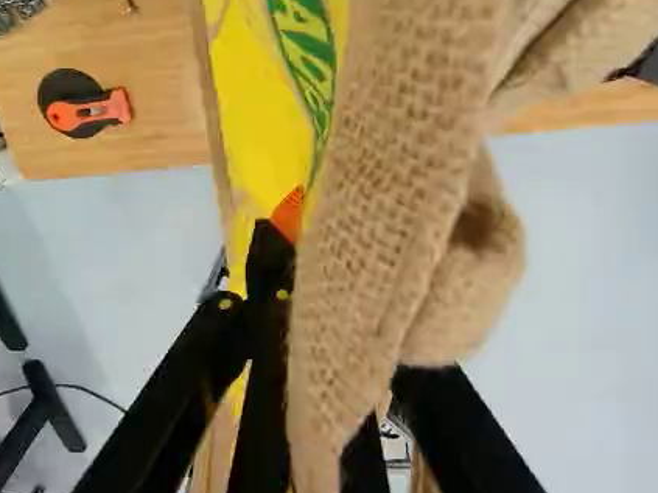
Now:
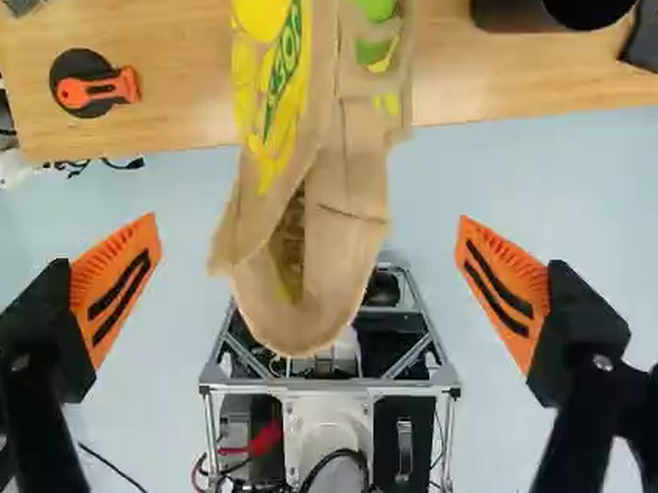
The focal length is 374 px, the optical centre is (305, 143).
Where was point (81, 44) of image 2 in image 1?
[68, 64]
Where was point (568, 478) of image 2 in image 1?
on the gripper
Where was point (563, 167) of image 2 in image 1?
[564, 143]
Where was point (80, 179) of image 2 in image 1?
hidden
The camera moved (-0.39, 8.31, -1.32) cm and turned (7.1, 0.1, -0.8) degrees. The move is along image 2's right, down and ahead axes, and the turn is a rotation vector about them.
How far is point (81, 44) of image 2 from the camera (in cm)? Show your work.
Match in image 1: (68, 64)
Lens distortion: small
With the camera's turn undone = (68, 64) rotated by (-7.1, -0.1, 0.8) degrees = (72, 108)
Disparity in y = 108 - 44 = 64 px
Pixels from centre = 108 - 143 = -35 px
Depth = (focal length · move down - pixels from centre · move ahead) / disparity = (374 · 8.31 - (-35) · (-1.32)) / 64 = (3107.94 - 46.2) / 64 = 3061.74 / 64 = 47.8 cm
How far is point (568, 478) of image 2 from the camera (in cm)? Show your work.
Match in image 1: it moves with the camera, so can't triangulate
Depth ≈ 7.8 cm
